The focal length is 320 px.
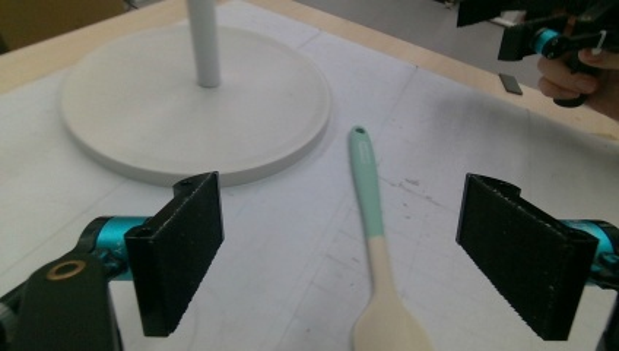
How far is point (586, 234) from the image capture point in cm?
6.4

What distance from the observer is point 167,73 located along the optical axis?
0.261 m

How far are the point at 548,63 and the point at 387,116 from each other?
144 millimetres

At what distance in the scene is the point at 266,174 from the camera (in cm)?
21.6

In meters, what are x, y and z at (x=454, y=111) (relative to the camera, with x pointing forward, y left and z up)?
(0.312, -0.143, 0.063)

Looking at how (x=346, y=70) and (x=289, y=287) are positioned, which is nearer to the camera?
(x=289, y=287)

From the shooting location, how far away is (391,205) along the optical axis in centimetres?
21.9

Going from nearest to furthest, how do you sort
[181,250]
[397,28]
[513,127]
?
[181,250], [513,127], [397,28]

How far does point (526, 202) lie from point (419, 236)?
0.128 meters

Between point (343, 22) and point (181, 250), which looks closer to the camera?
point (181, 250)

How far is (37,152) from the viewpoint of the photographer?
196mm

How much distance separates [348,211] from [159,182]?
0.393ft

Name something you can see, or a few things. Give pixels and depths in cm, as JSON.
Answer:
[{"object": "spatula", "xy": [375, 253], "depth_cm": 18.9}]

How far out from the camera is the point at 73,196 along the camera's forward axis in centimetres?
18.1

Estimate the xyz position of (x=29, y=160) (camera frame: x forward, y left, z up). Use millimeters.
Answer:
(192, 171, 10)

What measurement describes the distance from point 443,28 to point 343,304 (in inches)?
97.04

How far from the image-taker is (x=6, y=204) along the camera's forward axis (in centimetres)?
17.1

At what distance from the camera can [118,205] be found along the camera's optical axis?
0.182 m
